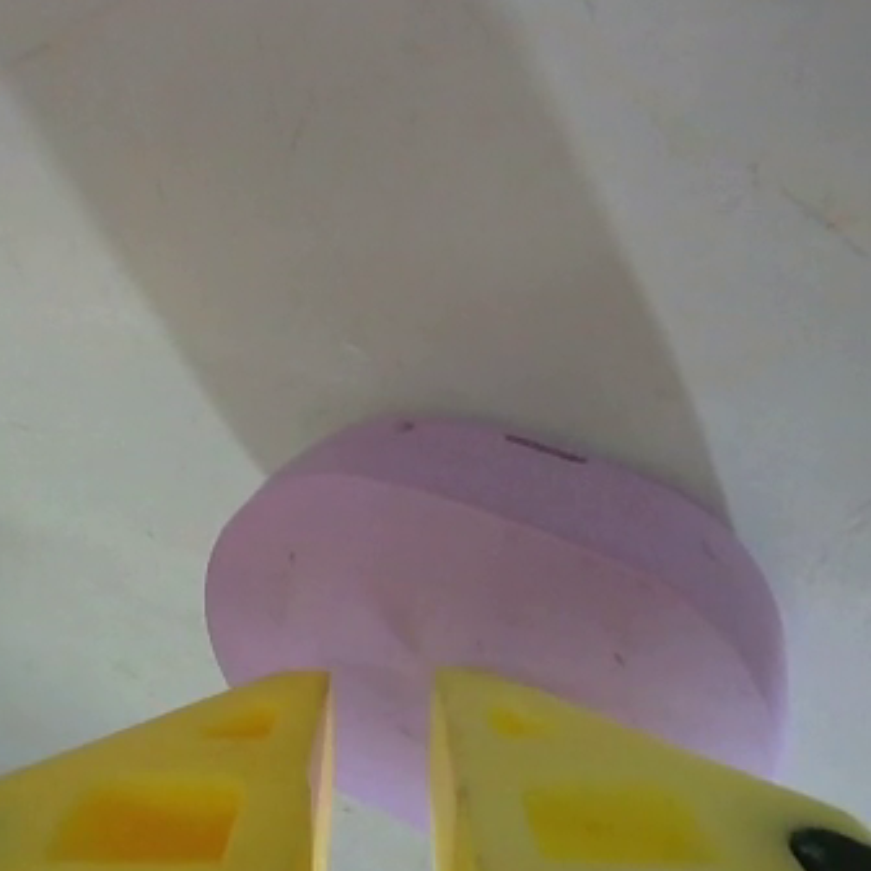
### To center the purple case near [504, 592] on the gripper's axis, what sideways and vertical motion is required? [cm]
In the wrist camera view, aligning the jaws with the purple case near [504, 592] takes a move of 1.1 centimeters right and 1.0 centimeters up.

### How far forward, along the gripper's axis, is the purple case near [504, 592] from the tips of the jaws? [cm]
The gripper's remaining advance to be level with the purple case near [504, 592] is 0.6 centimeters.

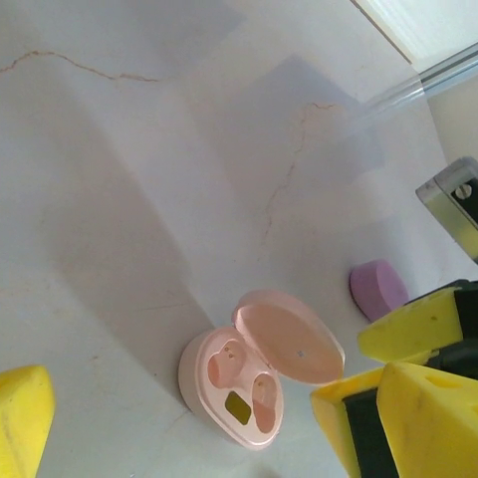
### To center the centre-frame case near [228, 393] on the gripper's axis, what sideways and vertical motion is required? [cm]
In the wrist camera view, aligning the jaws with the centre-frame case near [228, 393] takes a move of 0.6 centimeters right and 5.9 centimeters down.

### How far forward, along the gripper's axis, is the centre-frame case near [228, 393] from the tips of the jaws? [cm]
The gripper's remaining advance to be level with the centre-frame case near [228, 393] is 5.2 centimeters.

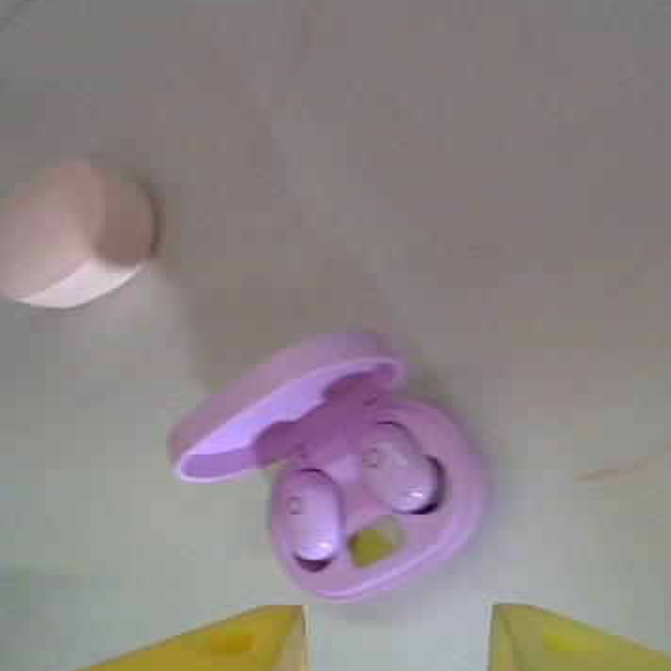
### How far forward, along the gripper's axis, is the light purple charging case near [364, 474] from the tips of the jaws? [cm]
The gripper's remaining advance to be level with the light purple charging case near [364, 474] is 7.3 centimeters.

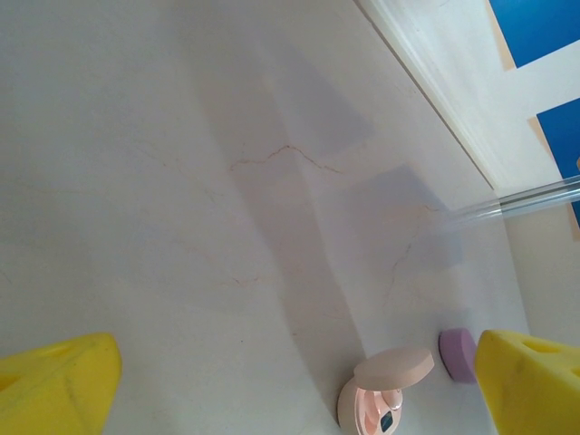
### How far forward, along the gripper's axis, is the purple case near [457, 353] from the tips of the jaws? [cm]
The gripper's remaining advance to be level with the purple case near [457, 353] is 18.4 centimeters.

